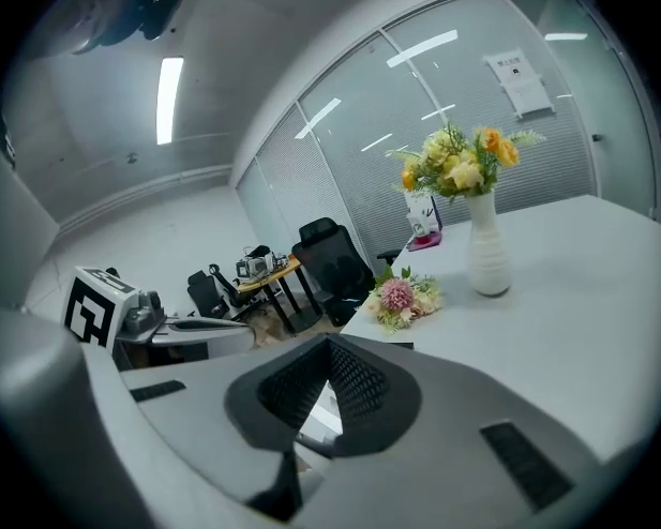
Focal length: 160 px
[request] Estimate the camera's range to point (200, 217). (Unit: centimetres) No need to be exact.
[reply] Point (200, 217) sits 269 centimetres from the camera.
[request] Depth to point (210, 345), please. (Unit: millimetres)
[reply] The distance from the camera to point (210, 345) is 121 millimetres.
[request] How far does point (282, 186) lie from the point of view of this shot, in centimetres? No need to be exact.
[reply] Point (282, 186) has a depth from the camera of 209 centimetres.
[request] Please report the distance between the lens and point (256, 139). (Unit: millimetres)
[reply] Point (256, 139) appears at a camera distance of 1956 millimetres.
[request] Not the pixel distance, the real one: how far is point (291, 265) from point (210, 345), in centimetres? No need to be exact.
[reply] Straight-line distance, point (291, 265) to point (210, 345): 156 centimetres.
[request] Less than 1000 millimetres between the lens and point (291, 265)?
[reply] no
